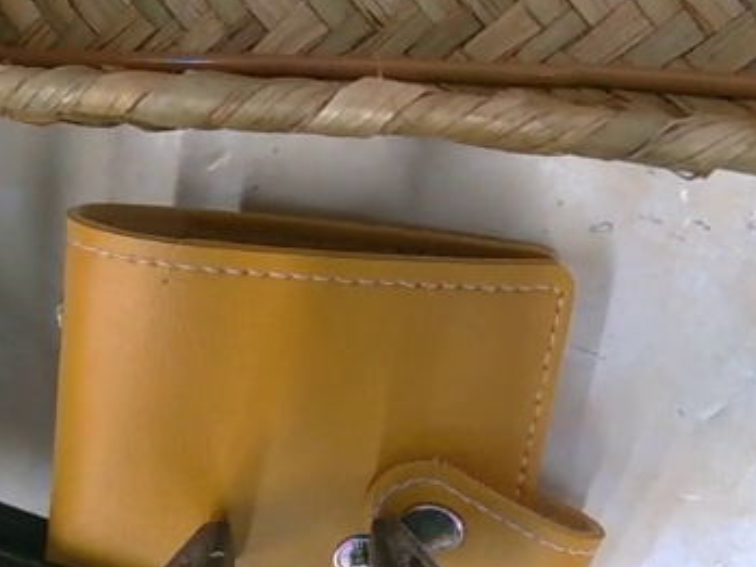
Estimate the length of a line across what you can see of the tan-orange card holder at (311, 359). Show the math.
Actual size ≈ 8.6 cm
Edges: (52, 490), (592, 523)
Apparent size = √((592 - 52)² + (523 - 490)²) = 541 px
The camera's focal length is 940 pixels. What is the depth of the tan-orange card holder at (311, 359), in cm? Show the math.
Depth = focal length · actual size / apparent size = 940 · 8.6 / 541 = 14.9 cm
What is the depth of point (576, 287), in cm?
14.7
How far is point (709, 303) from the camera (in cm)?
14.2
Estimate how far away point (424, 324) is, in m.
0.14
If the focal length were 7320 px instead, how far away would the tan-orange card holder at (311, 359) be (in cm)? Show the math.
Depth = focal length · actual size / apparent size = 7320 · 8.6 / 541 = 116.4 cm
